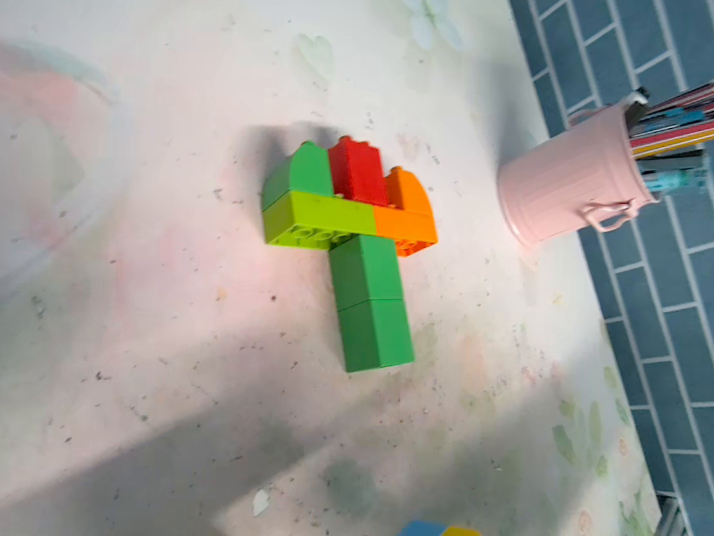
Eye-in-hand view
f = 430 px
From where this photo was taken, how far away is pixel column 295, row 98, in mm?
The depth is 315 mm.
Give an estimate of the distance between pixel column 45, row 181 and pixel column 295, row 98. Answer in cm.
I'd say 17 cm.
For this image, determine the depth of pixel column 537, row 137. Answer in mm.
Somewhere near 604 mm.
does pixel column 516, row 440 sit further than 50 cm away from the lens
no
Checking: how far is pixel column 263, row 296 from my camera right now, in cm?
Its depth is about 25 cm.
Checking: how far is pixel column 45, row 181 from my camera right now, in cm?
Looks like 19 cm.
